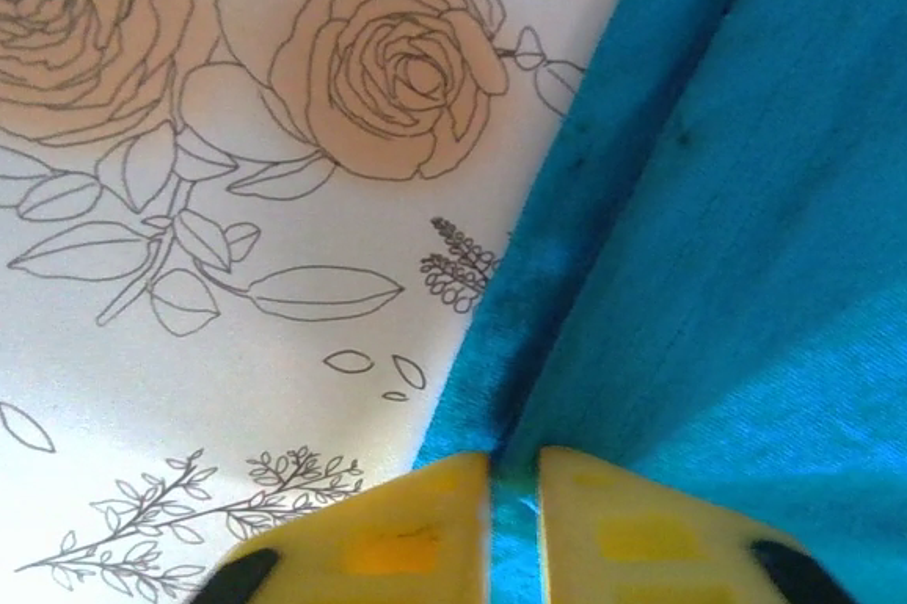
1. To get rid of the part of the flower-printed table cover at (283,94) with a single half-width crop, which side should I cut away, left or right?
left
2. Is it true that the part of the cloth at (760,327) is anywhere but the right half of the image?
no
